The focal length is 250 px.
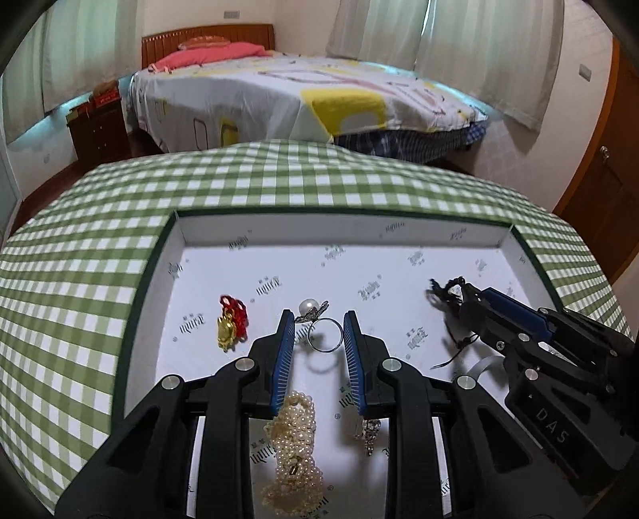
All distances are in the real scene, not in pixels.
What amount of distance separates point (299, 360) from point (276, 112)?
0.388 meters

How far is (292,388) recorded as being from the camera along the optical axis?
125 millimetres

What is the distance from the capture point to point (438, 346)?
0.495 feet

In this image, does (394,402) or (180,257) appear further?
(180,257)

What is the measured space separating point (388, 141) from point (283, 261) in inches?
17.99

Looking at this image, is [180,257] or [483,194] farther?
[483,194]

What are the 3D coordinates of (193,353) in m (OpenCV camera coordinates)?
(-0.078, 0.059, 0.129)

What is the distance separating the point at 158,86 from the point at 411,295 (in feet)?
4.313

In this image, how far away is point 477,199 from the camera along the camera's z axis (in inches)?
11.41

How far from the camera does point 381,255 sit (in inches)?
7.90

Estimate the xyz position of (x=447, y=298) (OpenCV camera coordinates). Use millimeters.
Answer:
(97, 31, 169)

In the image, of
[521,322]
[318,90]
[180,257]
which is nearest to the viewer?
[521,322]

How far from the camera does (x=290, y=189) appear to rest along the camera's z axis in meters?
0.251

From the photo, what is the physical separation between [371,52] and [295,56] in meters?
0.732

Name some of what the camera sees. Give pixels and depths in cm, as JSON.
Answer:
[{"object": "pearl", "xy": [326, 337], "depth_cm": 14.9}, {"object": "white tray", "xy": [319, 233], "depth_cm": 19.4}, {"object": "crystal earring", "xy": [369, 430], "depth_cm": 10.7}]

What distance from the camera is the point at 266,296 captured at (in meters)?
0.164

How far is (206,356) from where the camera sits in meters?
0.130

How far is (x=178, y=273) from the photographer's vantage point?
0.166 m
